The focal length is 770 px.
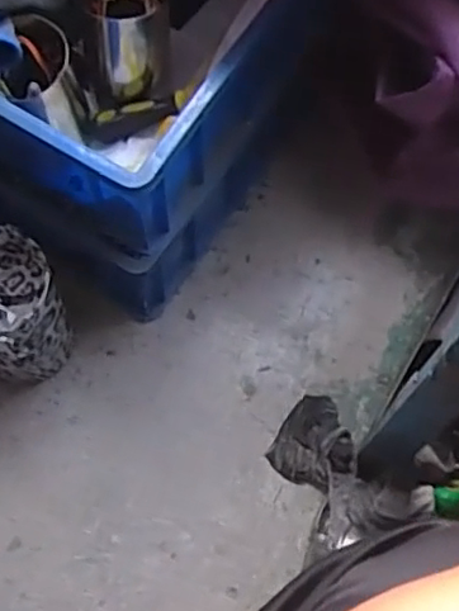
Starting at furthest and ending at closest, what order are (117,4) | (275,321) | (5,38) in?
(275,321), (117,4), (5,38)

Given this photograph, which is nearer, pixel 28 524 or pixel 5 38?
pixel 5 38

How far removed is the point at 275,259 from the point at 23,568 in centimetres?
46.4

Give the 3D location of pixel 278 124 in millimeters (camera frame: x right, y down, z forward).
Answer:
(59, -222, 974)

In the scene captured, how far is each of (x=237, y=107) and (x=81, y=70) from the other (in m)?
0.175

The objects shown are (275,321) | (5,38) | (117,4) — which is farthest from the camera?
(275,321)

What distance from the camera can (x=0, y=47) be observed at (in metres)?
0.749

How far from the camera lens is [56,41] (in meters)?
0.754

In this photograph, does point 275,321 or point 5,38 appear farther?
point 275,321

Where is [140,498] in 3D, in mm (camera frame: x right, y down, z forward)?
(-100, 217, 839)

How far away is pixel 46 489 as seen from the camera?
33.07 inches

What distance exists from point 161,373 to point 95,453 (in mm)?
121

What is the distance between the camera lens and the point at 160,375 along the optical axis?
89.7 cm

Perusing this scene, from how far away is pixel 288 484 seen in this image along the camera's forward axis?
0.840 meters

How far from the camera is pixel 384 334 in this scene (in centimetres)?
91.8

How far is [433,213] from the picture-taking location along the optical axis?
0.979 metres

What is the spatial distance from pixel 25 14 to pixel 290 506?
22.22 inches

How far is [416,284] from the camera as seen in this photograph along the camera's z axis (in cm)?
93.7

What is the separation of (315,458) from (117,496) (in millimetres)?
224

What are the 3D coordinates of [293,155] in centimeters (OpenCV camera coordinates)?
(8.1, -19.1, 100.6)

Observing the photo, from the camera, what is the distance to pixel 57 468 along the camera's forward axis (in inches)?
33.44

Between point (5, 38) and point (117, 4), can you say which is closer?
point (5, 38)

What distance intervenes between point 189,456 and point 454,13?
54.3 cm
